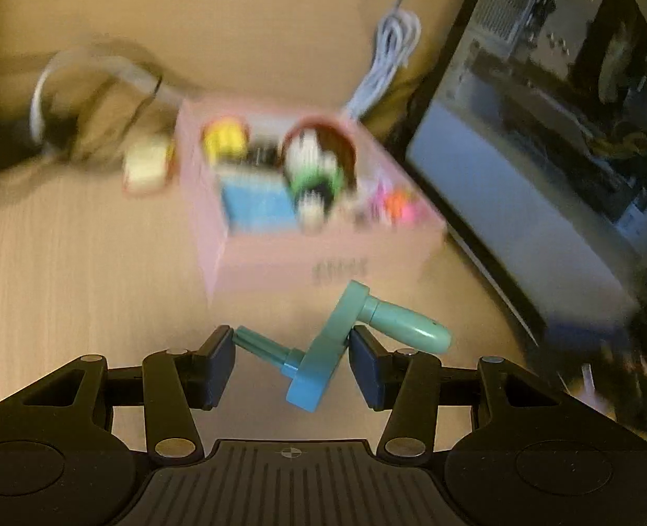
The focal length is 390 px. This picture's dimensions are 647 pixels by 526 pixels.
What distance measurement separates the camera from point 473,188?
15.51 inches

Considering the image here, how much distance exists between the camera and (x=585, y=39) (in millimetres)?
256

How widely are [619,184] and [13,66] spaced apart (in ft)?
2.013

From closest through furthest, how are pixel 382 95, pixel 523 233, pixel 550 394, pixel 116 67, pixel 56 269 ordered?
pixel 550 394, pixel 56 269, pixel 116 67, pixel 523 233, pixel 382 95

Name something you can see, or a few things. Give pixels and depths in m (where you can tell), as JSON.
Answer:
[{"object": "pink box", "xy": [320, 260], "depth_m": 0.276}, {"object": "teal crank handle", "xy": [325, 339]}]

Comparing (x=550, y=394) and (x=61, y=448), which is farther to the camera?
(x=550, y=394)

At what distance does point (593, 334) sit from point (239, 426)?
0.303m

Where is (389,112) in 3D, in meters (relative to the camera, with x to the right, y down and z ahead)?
(0.093, -0.203, 0.498)

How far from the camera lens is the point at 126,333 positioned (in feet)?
0.730

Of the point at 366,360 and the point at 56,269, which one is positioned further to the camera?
the point at 56,269

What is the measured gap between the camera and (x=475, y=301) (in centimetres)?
37.7

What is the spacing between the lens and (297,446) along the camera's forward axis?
2.52 inches

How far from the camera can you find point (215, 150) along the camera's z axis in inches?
13.51

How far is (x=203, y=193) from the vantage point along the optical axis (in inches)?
10.28

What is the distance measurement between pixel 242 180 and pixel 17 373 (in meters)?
0.218

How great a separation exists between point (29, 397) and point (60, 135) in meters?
0.328

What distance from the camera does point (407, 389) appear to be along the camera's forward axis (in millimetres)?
83

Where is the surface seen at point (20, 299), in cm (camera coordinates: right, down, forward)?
(-20.1, 2.8, 20.2)
